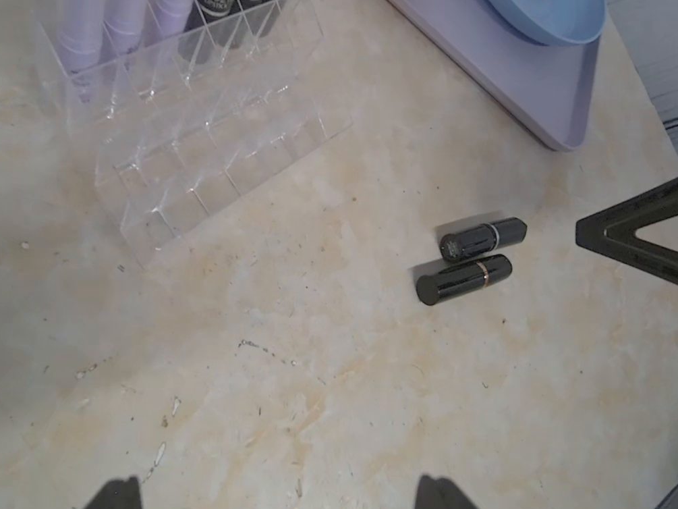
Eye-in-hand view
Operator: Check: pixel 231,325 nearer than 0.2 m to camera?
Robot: no
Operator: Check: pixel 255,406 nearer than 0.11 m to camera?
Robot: no
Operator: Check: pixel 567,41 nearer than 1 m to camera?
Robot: yes
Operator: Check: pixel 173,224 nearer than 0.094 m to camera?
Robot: no
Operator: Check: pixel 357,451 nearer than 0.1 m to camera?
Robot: no
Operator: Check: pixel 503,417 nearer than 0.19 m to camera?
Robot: no
